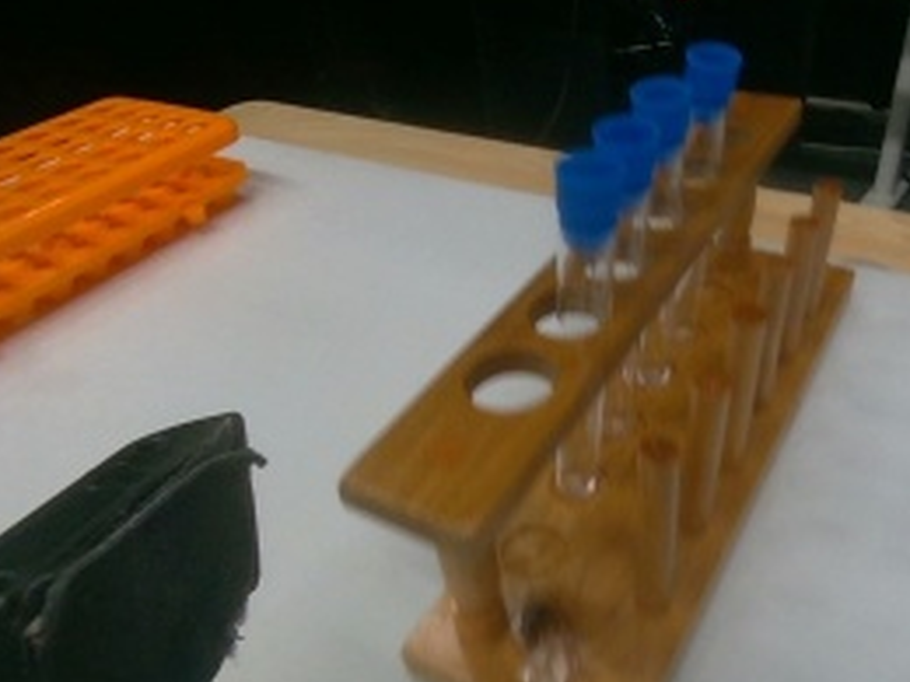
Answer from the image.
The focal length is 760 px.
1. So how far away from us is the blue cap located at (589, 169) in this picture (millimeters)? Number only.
175
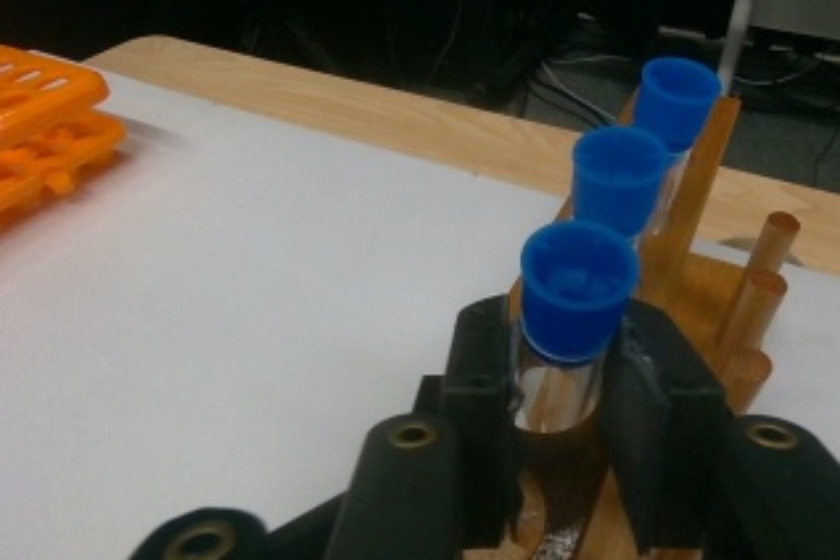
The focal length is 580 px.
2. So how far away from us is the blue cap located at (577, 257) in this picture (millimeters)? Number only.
75
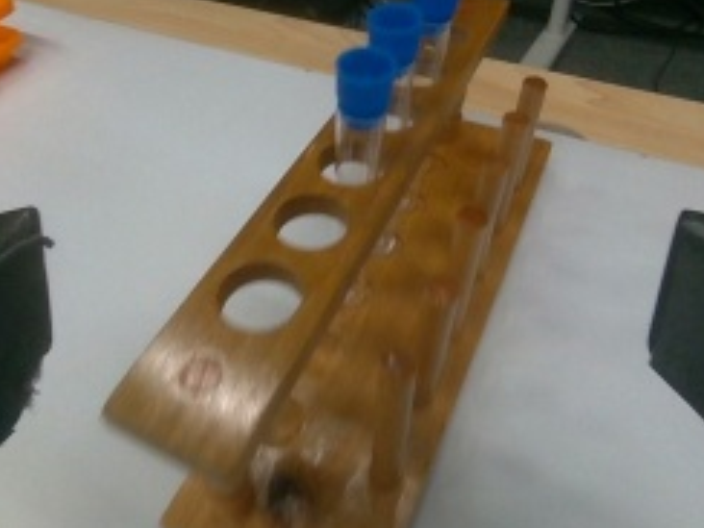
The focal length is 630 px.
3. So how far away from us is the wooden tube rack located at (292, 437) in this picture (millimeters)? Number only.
207
